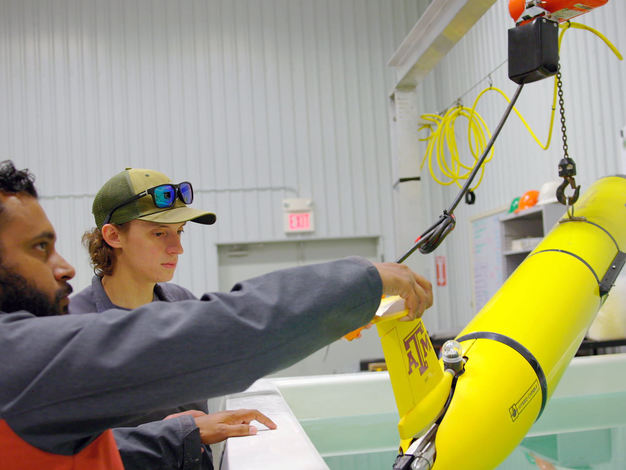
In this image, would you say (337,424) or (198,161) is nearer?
(337,424)

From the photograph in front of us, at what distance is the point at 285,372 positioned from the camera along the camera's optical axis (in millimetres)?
5706

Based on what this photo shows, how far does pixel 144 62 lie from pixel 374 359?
3.99 meters

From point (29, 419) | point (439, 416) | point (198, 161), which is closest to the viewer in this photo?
point (29, 419)

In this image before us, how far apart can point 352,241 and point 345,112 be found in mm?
1446

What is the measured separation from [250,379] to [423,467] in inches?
23.8

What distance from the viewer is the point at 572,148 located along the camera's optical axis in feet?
12.7

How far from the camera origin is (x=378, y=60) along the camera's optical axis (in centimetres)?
632

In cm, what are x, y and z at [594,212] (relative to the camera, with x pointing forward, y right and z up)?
(185, 91, 7)

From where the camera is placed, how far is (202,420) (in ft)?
3.52

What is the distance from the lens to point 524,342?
53.9 inches

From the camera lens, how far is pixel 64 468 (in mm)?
595

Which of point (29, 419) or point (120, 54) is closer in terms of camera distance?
point (29, 419)

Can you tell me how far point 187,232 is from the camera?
5.74 meters

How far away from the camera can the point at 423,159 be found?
267 cm

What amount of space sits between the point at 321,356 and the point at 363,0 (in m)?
4.02

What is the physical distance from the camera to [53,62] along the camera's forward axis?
5.76m

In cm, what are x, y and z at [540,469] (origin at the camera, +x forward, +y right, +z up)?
(166, 69, -71)

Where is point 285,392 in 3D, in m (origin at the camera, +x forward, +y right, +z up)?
(1.93, -0.10, -0.57)

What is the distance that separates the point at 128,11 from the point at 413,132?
459 cm

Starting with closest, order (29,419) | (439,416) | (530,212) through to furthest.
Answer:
(29,419), (439,416), (530,212)

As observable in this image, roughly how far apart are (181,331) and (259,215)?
538cm

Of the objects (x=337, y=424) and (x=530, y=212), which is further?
(x=530, y=212)
